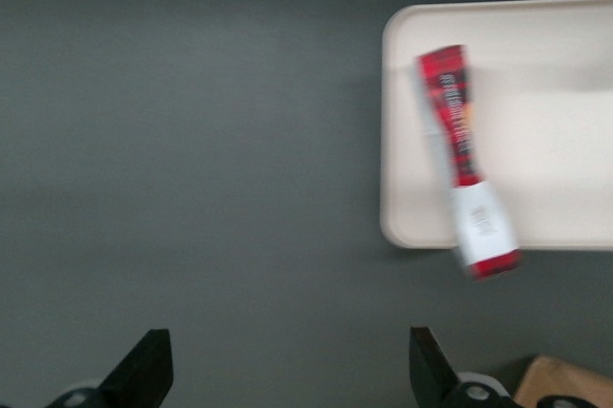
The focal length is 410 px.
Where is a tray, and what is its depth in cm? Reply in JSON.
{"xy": [561, 66], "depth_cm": 43.0}
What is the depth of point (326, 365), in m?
0.536
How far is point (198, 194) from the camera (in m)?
0.502
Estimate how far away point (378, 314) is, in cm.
51.4
